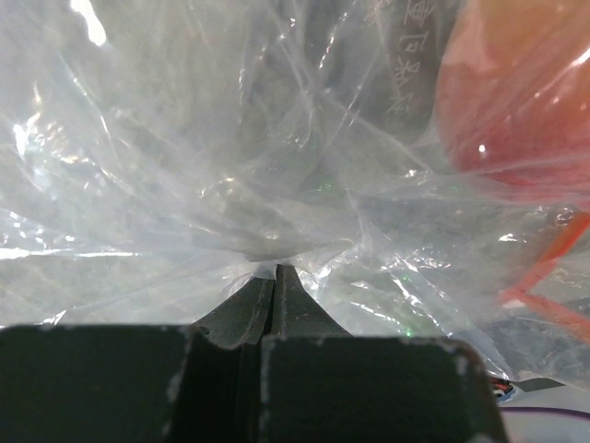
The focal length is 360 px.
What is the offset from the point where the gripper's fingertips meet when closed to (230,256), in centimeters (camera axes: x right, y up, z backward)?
(-2.9, 0.0, -4.8)

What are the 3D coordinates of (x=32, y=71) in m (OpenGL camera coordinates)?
(-0.091, 0.053, -0.124)

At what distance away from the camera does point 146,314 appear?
24.5cm

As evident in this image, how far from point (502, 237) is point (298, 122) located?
12.2cm

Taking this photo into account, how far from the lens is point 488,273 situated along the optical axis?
0.660 ft

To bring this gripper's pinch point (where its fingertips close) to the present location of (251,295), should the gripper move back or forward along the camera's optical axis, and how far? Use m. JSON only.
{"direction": "back", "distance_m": 0.049}

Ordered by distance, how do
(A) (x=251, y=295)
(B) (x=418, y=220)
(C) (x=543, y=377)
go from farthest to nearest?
1. (C) (x=543, y=377)
2. (B) (x=418, y=220)
3. (A) (x=251, y=295)

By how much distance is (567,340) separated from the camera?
0.808 ft

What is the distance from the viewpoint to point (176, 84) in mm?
126

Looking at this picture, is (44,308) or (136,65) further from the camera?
(44,308)

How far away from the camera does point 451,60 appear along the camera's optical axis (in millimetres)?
115

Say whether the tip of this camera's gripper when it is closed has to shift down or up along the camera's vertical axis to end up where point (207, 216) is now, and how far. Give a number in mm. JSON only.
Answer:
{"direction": "up", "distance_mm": 21}

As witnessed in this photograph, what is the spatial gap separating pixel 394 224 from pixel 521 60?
85 millimetres

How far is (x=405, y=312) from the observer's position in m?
0.235

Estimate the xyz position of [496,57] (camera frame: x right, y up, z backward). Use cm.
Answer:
(6.4, 5.2, -11.3)

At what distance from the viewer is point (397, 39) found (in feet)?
0.366

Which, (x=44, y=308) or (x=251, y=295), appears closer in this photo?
(x=251, y=295)

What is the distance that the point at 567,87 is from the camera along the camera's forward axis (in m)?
0.117

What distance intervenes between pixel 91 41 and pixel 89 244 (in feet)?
0.380

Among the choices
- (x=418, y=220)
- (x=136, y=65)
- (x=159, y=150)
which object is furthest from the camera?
(x=418, y=220)

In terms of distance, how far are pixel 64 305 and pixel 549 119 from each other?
293mm

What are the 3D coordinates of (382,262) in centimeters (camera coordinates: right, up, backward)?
(4.8, -2.1, -19.8)

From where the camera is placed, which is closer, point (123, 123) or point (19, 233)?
point (123, 123)

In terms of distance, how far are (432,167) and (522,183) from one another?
3.9 centimetres

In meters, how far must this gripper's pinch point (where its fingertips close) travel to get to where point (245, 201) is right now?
0.037

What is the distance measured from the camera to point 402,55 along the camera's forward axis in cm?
11.5
